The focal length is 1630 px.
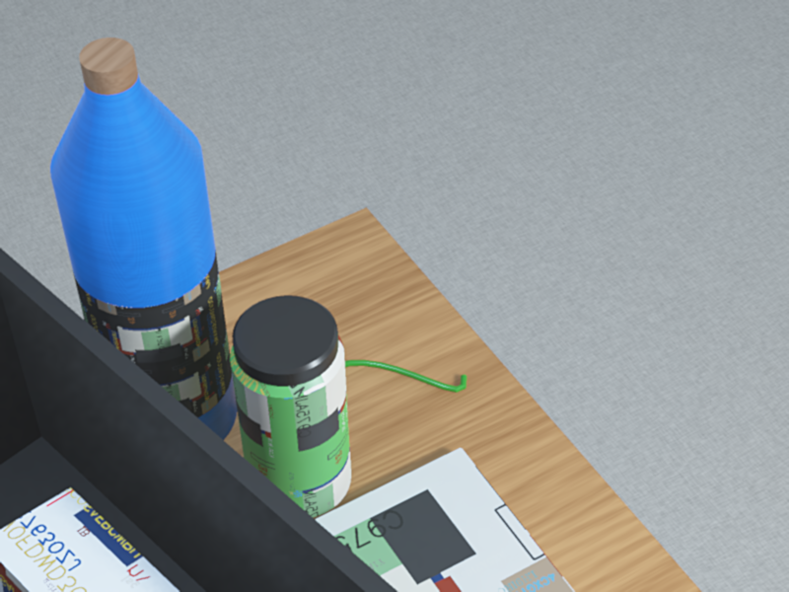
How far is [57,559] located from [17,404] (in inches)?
6.98

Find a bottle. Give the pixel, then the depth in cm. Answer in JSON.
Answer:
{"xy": [144, 234], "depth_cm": 92.7}

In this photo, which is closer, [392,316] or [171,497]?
[171,497]

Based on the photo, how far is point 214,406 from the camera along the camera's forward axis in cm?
106.5

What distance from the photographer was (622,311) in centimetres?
242.2

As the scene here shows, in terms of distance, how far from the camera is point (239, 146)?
2.68m

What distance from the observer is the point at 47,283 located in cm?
247.9

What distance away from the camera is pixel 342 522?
1038 mm

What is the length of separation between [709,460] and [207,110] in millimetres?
1057

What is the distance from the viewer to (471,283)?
97.06 inches

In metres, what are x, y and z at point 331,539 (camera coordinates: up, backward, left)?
(-0.125, -0.837, 0.032)

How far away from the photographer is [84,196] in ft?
3.00

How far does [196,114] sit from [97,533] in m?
1.87

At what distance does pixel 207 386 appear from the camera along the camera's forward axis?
1046 mm

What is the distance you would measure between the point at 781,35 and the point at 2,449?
2094mm

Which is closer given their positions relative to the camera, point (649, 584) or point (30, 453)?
point (649, 584)

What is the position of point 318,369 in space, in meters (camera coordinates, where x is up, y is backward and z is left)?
(-0.043, -0.951, 0.045)

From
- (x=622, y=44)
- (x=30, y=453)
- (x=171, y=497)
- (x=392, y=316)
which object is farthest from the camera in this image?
(x=622, y=44)
